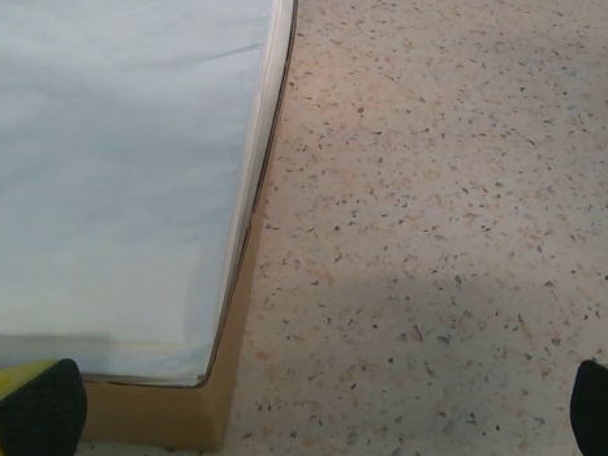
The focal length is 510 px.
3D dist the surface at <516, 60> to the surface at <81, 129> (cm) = 24
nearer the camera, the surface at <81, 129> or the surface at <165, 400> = surface at <165, 400>
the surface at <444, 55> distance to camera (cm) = 27
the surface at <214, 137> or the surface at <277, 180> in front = surface at <214, 137>
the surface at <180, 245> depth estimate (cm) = 12
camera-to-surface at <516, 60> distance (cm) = 28
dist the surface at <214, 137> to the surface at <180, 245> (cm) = 4
